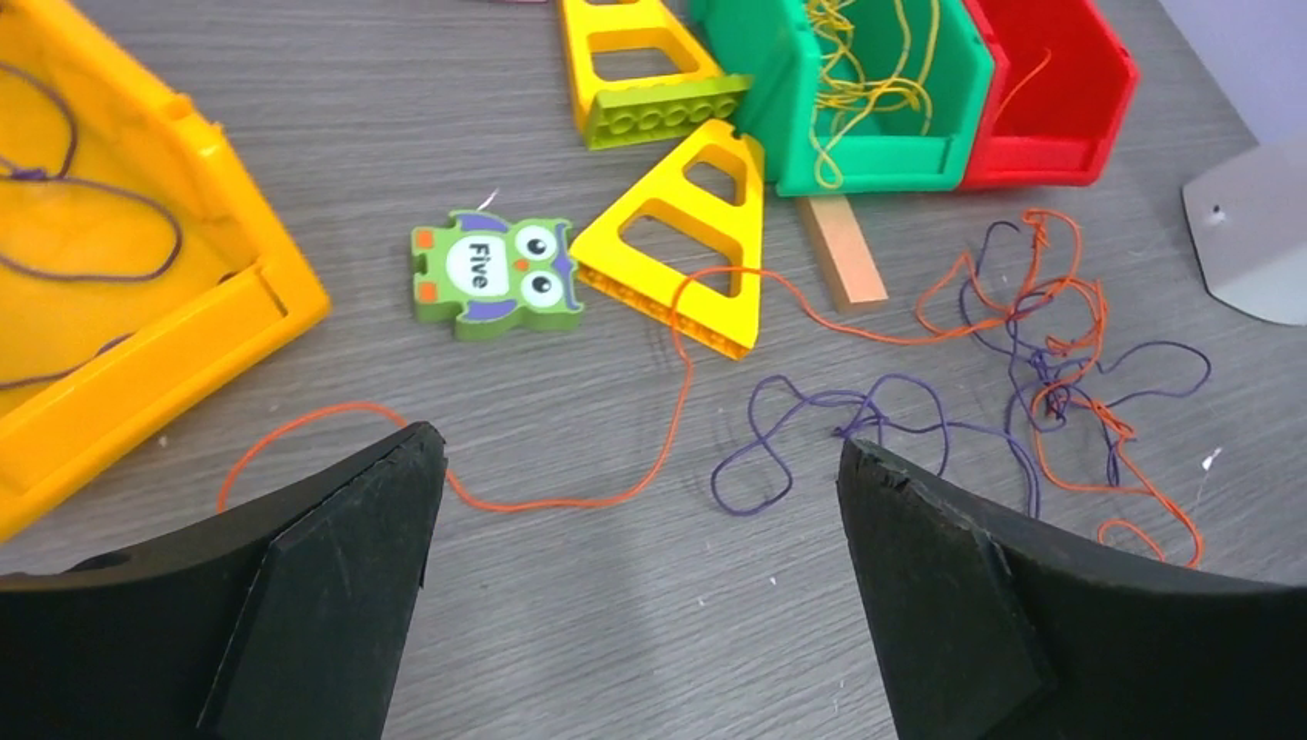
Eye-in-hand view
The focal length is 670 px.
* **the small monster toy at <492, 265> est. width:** 6.8 cm
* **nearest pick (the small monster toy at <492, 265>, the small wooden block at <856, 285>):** The small monster toy
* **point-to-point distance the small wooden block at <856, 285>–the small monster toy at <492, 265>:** 18.7 cm
